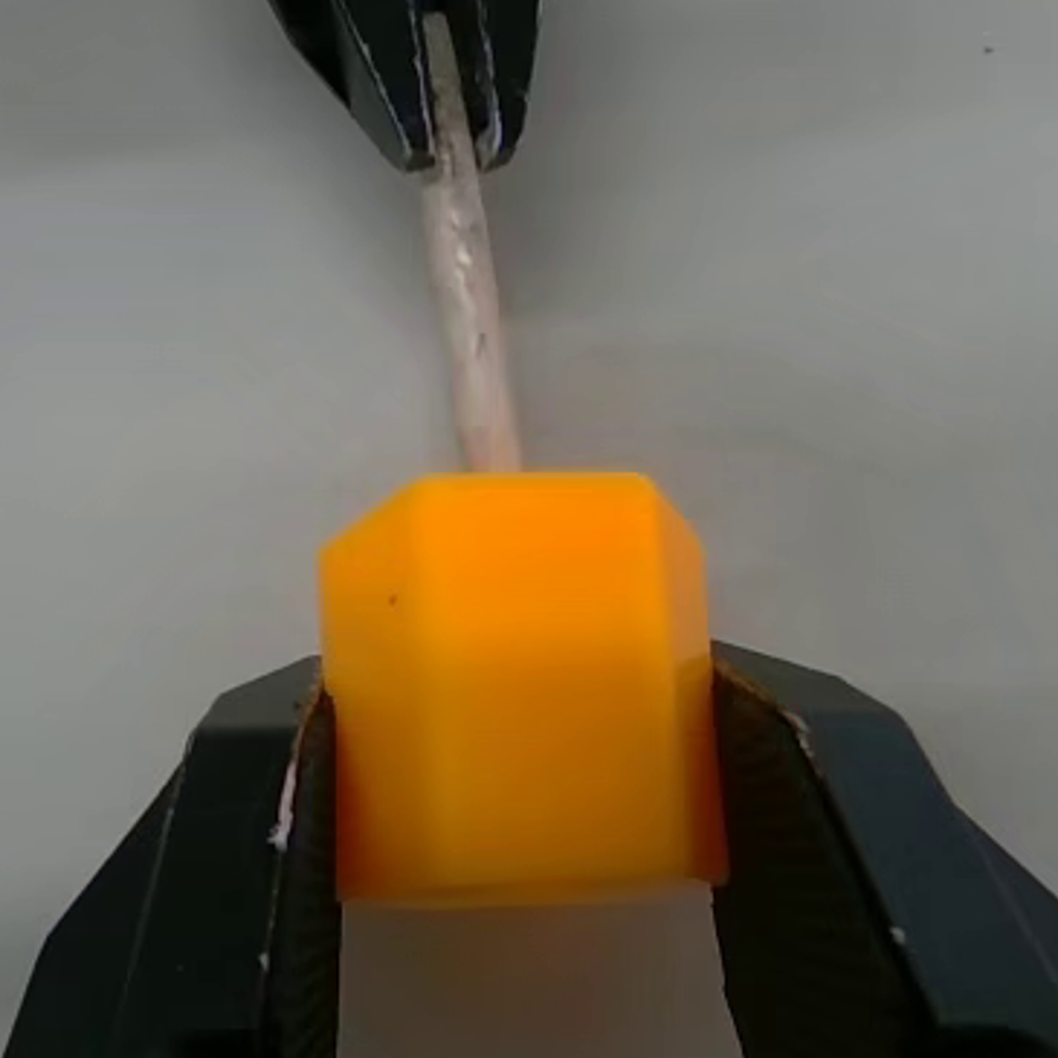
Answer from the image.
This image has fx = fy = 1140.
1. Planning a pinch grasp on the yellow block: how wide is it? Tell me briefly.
Approximately 2.8 centimeters.
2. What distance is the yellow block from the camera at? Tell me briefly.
7.8 centimeters from the camera.
